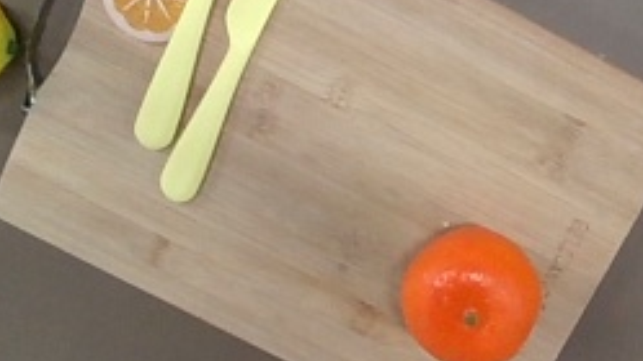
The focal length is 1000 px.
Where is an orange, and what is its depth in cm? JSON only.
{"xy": [473, 297], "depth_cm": 51.4}
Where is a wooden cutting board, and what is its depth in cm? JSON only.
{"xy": [404, 107], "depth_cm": 55.4}
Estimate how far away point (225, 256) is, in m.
0.57
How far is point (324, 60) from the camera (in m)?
0.55
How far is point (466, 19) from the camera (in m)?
0.54
